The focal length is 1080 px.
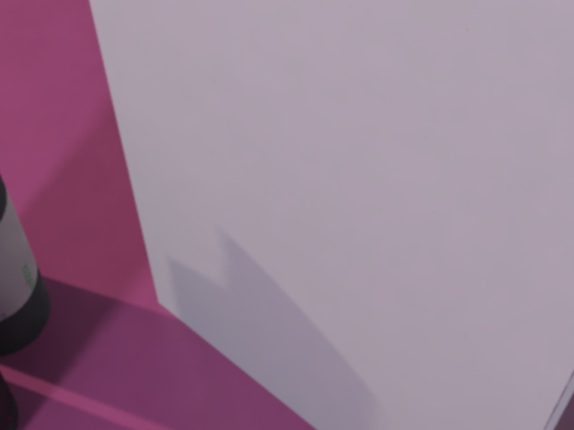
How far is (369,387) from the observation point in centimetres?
50.4

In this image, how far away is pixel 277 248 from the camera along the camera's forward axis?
1.535ft

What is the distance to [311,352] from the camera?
0.525 m

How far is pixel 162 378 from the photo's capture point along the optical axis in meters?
0.619

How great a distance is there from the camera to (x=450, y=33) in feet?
0.946

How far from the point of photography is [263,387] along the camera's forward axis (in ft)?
2.020
